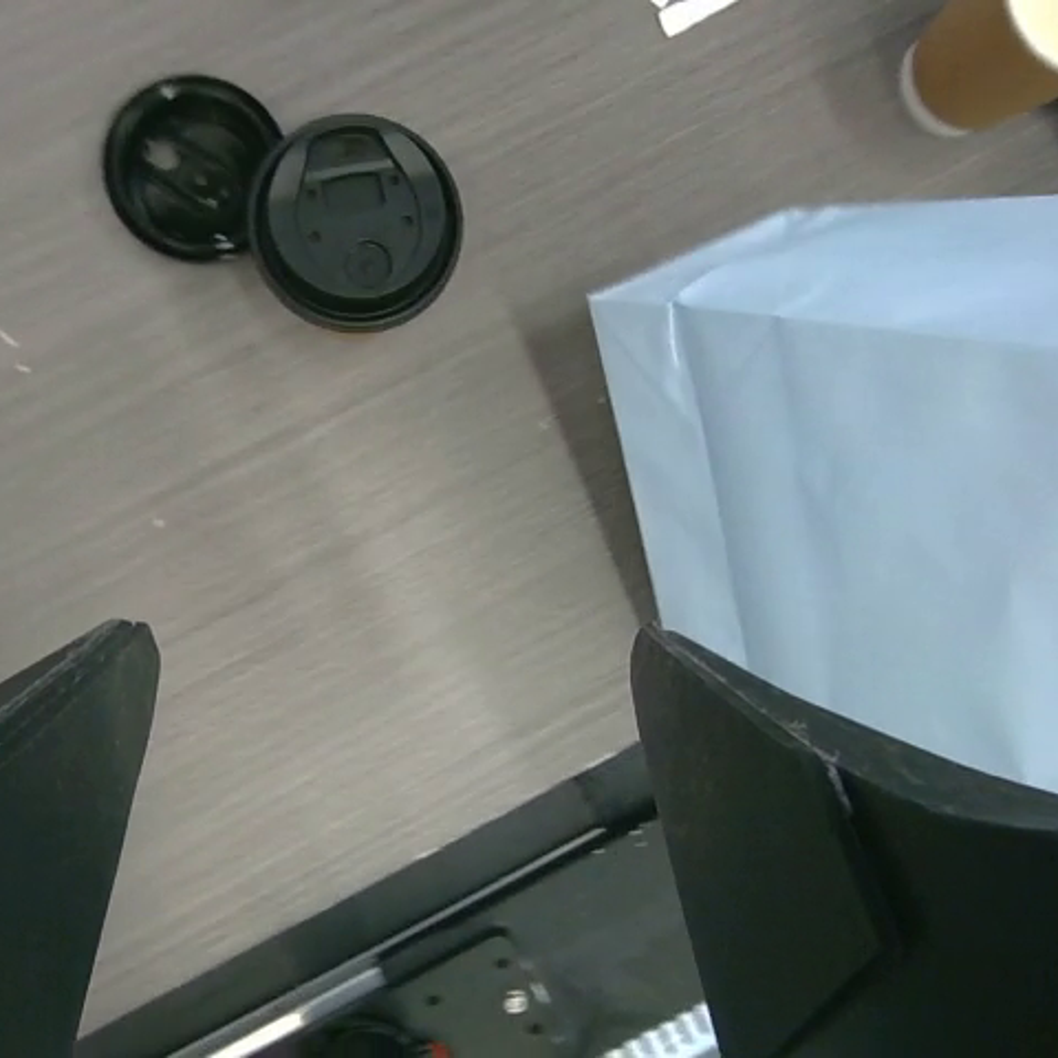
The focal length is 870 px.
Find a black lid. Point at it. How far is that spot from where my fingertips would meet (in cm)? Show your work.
Where the fingertips would meet: pixel (392, 640), depth ≈ 14.9 cm
Black lid: pixel (353, 210), depth ≈ 34.7 cm
Ahead = object depth - fingertip depth = 34.7 - 14.9 = 19.8 cm
Right of the fingertips ≈ -2.0 cm
Down from the fingertips ≈ -14.8 cm
Total distance = √(ahead² + right² + down²) = √(19.8² + (-2.0)² + (-14.8)²) = 24.8 cm
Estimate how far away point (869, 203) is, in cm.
47.4
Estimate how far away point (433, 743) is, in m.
0.45
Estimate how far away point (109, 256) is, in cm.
43.5
